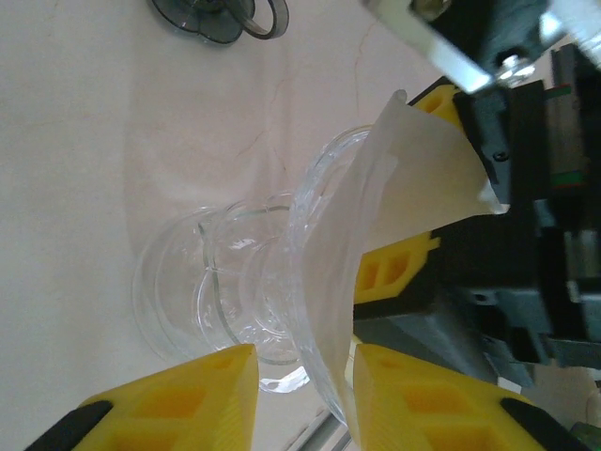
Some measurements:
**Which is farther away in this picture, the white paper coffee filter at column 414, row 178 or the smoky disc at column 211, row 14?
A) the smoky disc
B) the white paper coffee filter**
A)

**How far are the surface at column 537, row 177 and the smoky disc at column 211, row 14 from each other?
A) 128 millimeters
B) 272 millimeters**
B)

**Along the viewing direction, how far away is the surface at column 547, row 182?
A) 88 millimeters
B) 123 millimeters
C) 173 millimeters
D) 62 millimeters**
A)

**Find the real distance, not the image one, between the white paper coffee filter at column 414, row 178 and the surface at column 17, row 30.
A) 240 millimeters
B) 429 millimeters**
A)

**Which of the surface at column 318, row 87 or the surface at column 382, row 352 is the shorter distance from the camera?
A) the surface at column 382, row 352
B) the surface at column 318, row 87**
A)

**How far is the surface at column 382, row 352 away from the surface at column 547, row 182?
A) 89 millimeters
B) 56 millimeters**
B)

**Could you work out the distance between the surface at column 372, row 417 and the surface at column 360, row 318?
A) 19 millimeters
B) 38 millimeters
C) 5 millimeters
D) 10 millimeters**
B)

